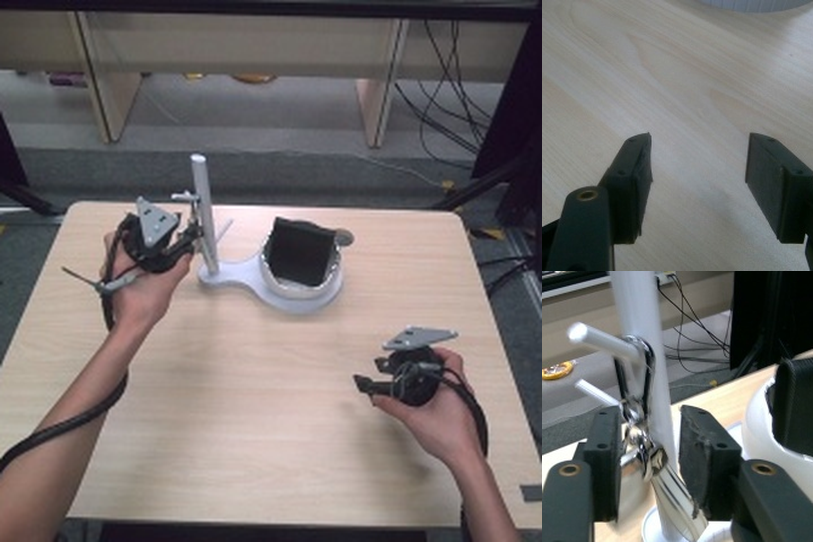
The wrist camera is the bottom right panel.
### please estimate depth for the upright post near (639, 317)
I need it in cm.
12.1 centimeters.

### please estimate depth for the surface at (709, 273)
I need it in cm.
153.8 centimeters.

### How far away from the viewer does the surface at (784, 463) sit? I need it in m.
0.212 meters.

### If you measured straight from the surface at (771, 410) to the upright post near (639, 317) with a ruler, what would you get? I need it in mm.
148 millimeters.

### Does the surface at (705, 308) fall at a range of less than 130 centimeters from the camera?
No.

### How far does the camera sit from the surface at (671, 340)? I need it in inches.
95.0 inches.

